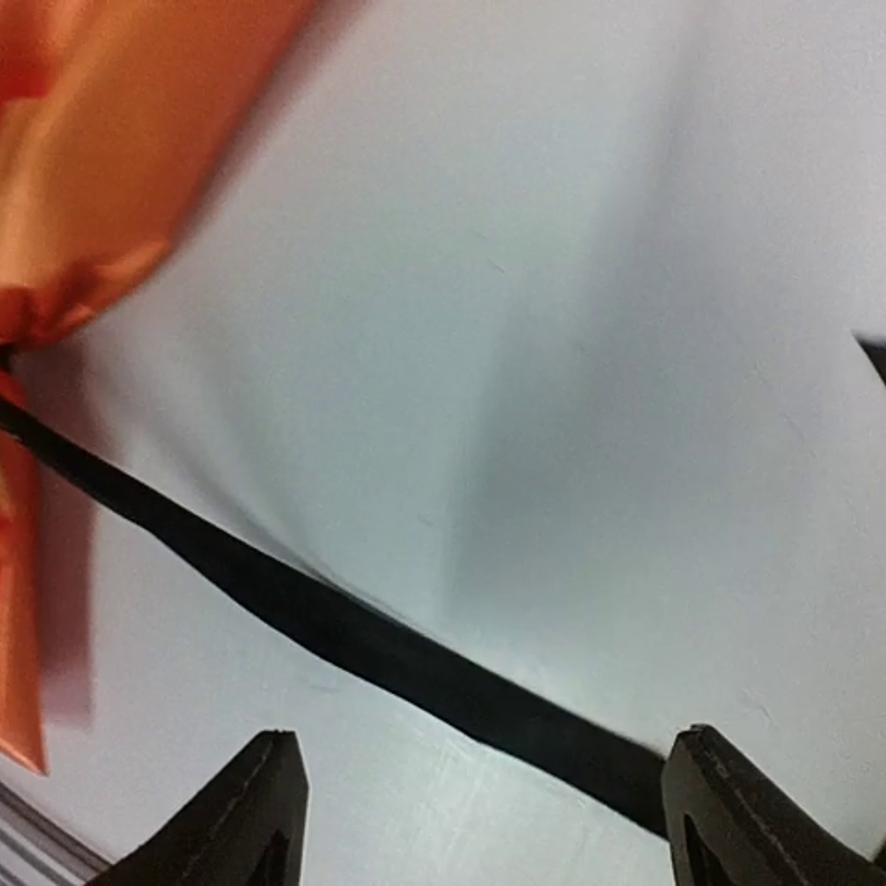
Across and up/down, how far is the orange paper located at column 72, row 124 from where the TCP is pointing? Tell me briefly.
That's 131 mm to the left and 109 mm up.
How much left-right adjustment before the fingers are lined up with the narrow black lettered ribbon located at column 309, row 610? Tell me briefly.
Best guess: 64 mm to the left.
Along the direction of approach, how far does the narrow black lettered ribbon located at column 309, row 610 lie ahead of the tips? Tell me briefly.
I'd say 107 mm.
What is the projected distance from the fingertips to the orange paper located at column 72, row 124 along the approach direction? Tell me briefly.
Roughly 121 mm ahead of the tips.
